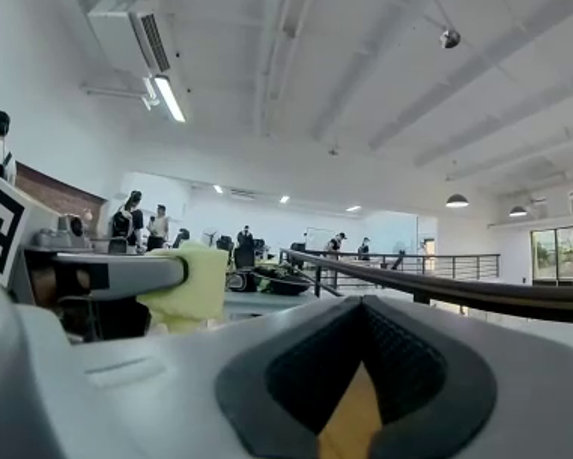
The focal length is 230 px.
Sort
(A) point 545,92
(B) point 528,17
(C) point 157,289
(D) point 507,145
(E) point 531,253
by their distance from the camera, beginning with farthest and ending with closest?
1. (E) point 531,253
2. (D) point 507,145
3. (A) point 545,92
4. (B) point 528,17
5. (C) point 157,289

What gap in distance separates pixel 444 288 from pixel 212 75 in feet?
13.654

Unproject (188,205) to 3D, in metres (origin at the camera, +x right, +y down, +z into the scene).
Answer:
(-2.443, -0.533, 5.796)

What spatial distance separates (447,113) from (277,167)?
3711 mm

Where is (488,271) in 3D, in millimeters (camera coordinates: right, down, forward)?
(5850, 1597, 5170)

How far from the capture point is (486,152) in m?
3.701

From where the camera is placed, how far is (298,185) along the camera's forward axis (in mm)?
5024

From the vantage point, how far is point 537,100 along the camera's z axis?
1828mm

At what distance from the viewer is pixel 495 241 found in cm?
510.9

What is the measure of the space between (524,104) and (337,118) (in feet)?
11.777

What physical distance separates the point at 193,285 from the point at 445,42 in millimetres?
2385

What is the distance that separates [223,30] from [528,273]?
9065 mm

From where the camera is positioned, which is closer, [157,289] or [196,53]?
[157,289]

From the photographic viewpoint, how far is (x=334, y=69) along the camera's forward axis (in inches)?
112.82

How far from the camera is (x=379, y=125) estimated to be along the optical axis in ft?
13.716

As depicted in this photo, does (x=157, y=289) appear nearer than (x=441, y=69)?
Yes

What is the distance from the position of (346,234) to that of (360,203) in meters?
1.034

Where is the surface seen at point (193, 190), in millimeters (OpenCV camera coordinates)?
(-2355, -905, 5789)

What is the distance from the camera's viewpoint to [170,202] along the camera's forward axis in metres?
5.734

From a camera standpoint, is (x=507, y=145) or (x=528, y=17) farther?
(x=507, y=145)

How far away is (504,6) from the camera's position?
0.954 m

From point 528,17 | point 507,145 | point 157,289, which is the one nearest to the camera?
point 157,289

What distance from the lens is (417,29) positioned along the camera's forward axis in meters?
1.766
